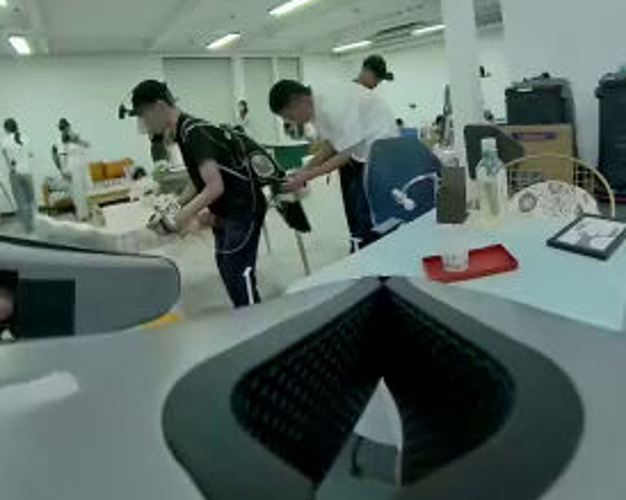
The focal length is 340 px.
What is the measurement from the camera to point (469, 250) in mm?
790

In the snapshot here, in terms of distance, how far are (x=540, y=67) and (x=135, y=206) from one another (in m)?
3.81

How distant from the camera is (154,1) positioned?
3541 millimetres

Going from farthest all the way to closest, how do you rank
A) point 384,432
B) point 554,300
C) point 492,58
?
point 492,58 → point 384,432 → point 554,300

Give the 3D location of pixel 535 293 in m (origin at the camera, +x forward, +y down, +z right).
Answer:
(0.592, 0.108, 0.404)

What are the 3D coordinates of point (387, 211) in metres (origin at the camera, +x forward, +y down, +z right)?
(1.634, -0.173, 0.347)

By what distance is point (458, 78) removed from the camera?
2611mm

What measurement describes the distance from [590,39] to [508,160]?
1.94 metres

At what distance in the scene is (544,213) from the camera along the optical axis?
3.791 feet

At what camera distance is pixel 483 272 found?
0.70 meters

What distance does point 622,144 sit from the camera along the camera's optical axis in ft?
6.33

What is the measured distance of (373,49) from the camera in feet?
19.66

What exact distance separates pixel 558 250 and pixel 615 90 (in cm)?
229.7

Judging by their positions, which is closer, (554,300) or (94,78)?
(554,300)

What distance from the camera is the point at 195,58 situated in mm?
5661

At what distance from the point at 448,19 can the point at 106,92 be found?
19.110ft

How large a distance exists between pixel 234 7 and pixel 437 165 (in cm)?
420.5

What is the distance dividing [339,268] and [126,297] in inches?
29.67

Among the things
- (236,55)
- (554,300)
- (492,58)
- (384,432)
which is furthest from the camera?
(236,55)

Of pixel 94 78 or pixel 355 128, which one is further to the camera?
pixel 94 78

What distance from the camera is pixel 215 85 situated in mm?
5981

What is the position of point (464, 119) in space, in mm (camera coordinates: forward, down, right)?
(2713, -1096, 1339)

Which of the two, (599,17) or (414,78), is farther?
(414,78)
